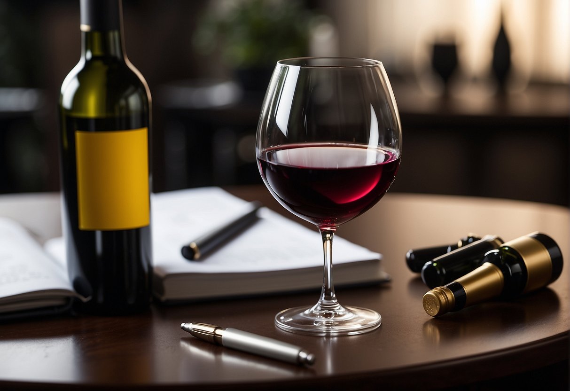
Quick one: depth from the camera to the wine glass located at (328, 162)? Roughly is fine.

approx. 0.78 m

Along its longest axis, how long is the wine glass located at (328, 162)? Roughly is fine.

approx. 0.20 m

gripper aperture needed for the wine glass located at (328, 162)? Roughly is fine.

approx. 0.10 m

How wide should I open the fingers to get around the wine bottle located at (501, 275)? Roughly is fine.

approx. 0.04 m

